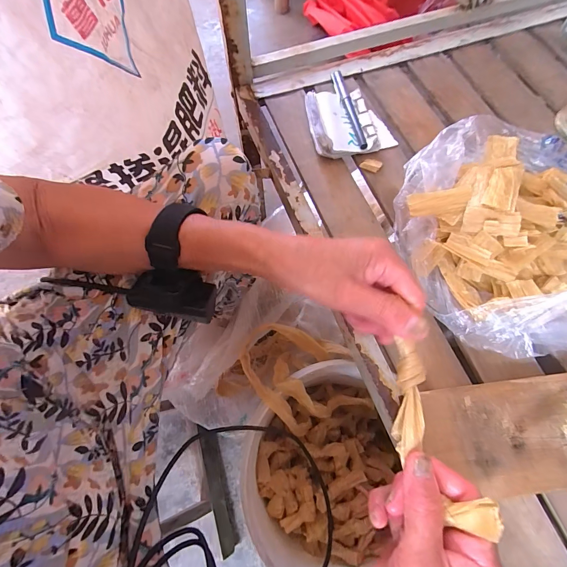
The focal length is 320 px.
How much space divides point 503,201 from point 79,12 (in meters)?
0.399

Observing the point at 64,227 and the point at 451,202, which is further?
the point at 451,202

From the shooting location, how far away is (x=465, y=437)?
268mm

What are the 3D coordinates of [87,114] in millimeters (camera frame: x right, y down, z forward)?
(-174, -151, 283)

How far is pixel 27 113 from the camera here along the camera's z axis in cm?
26.1

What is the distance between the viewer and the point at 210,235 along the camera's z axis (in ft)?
0.770

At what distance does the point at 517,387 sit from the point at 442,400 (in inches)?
2.73

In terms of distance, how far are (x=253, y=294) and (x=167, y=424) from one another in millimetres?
326

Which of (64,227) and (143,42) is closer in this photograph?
(64,227)

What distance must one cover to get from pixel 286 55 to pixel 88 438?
0.517 m

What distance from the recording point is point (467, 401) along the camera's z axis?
0.916 ft

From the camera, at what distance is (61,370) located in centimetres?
27.8

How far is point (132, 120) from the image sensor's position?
30.9cm

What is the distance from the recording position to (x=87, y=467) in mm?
250

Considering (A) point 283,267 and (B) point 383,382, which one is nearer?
(A) point 283,267

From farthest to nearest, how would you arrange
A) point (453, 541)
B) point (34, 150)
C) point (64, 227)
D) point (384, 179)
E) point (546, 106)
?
1. point (546, 106)
2. point (384, 179)
3. point (34, 150)
4. point (64, 227)
5. point (453, 541)

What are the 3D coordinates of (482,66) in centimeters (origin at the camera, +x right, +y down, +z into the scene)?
(29.3, -32.1, 47.0)

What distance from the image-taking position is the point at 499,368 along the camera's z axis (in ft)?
1.004

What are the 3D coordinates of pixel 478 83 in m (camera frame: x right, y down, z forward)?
(0.280, -0.287, 0.457)

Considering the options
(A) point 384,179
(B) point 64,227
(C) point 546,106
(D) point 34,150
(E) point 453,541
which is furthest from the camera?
(C) point 546,106

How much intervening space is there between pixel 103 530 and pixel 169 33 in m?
0.468

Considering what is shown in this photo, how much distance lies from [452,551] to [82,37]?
1.436 feet

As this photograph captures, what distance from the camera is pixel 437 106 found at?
43.9cm
